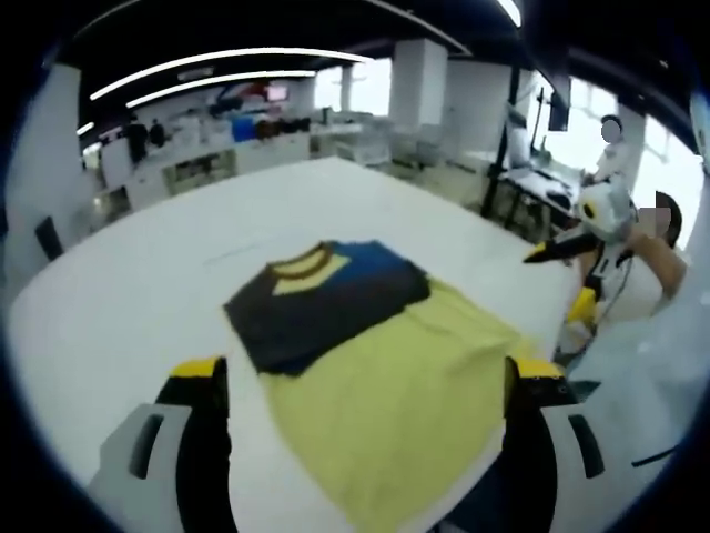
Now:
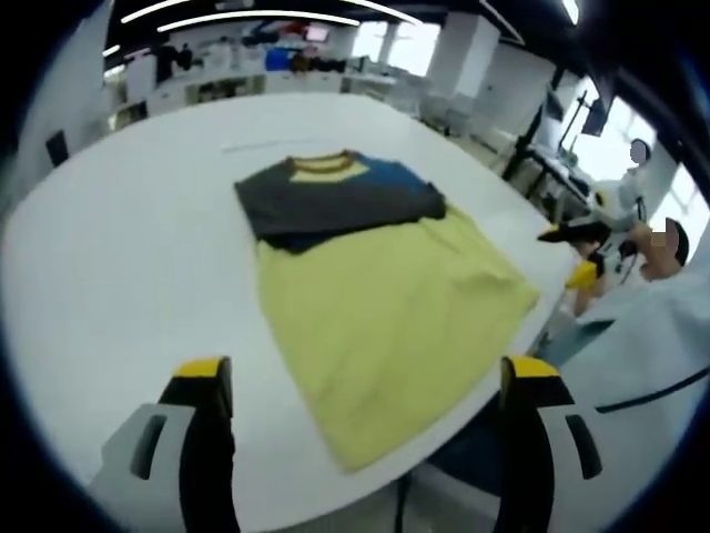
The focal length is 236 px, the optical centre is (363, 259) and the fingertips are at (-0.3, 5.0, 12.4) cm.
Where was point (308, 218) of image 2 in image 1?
[299, 338]
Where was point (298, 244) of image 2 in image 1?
[296, 366]
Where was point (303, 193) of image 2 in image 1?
[289, 308]
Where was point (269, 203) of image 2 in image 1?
[258, 324]
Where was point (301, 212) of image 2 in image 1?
[291, 332]
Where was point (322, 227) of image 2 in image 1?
[313, 346]
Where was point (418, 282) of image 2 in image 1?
[412, 379]
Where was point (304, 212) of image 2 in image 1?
[294, 332]
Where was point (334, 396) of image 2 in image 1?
[355, 494]
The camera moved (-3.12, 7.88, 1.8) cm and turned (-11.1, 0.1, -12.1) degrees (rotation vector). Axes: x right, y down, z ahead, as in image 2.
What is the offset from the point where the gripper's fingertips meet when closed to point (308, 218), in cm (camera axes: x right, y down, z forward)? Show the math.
In image 1: (299, 338)
Lens distortion: too large to triangulate
Estimated depth ≈ 29.1 cm
Right of the camera ≈ -6.9 cm
Down from the camera ≈ -5.2 cm
Offset = (right, down, depth) - fingertips = (-6.9, -5.2, 29.1) - (-0.3, 5.0, 12.4) = (-6.6, -10.2, 16.7) cm
Between the fingers? no
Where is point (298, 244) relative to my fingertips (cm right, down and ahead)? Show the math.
In image 1: (296, 366)
Lens distortion: too large to triangulate
Estimated depth ≈ 26.3 cm
Right of the camera ≈ -7.4 cm
Down from the camera ≈ -1.7 cm
Offset = (right, down, depth) - fingertips = (-7.4, -1.7, 26.3) - (-0.3, 5.0, 12.4) = (-7.1, -6.7, 13.9) cm
Between the fingers? no
